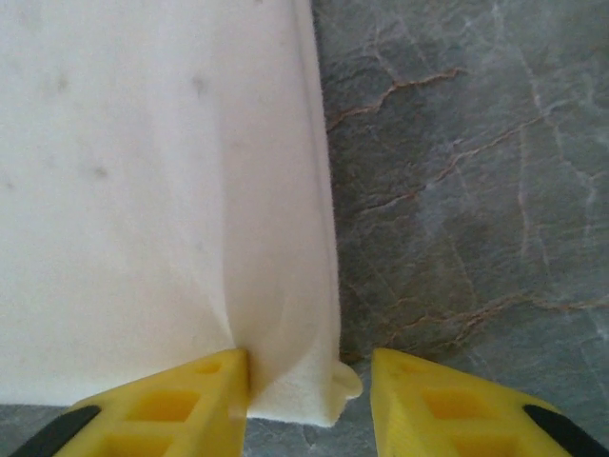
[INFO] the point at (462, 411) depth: 72 millimeters
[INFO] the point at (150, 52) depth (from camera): 80 millimeters
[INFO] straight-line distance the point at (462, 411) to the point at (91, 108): 104 millimeters
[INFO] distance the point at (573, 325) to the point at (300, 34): 84 millimeters
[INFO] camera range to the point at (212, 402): 66 millimeters
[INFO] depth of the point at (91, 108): 87 millimeters
